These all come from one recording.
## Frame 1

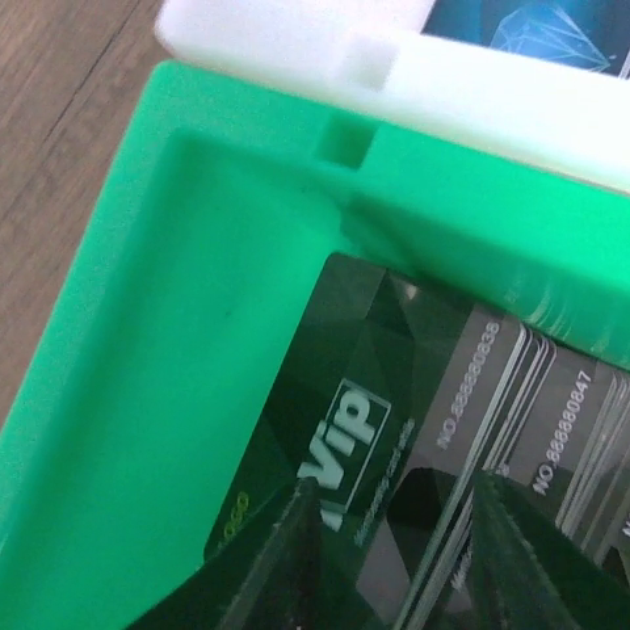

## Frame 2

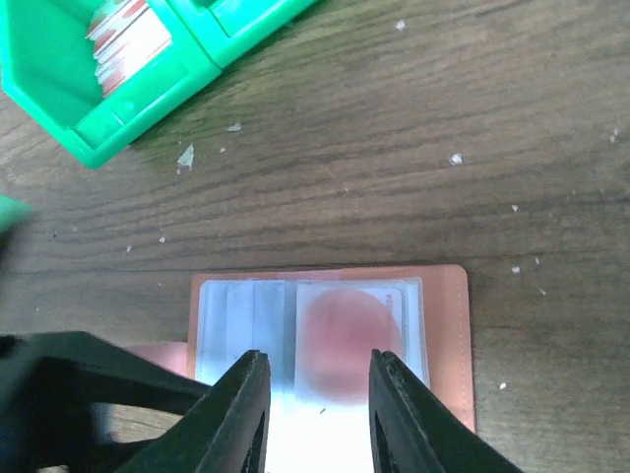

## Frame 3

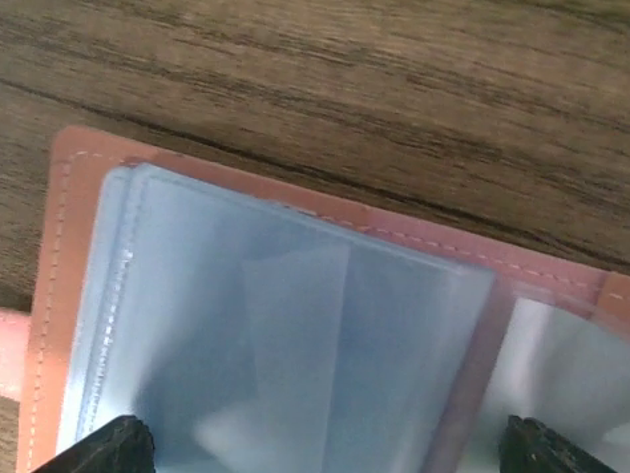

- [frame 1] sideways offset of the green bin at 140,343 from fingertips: Left 4.2 centimeters.
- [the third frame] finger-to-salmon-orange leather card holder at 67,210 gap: 6.8 centimeters.
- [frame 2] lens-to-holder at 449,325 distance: 17.0 centimeters.
